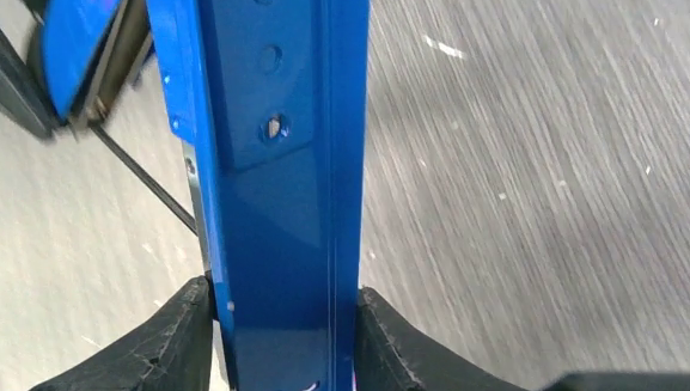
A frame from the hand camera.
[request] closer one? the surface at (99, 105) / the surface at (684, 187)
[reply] surface at (99, 105)
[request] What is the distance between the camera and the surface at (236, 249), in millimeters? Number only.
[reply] 105
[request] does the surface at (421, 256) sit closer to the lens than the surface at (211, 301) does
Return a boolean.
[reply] false
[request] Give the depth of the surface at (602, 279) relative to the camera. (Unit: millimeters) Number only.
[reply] 247
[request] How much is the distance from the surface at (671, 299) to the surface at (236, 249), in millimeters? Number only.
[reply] 217
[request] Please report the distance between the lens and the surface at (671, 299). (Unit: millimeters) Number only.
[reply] 240
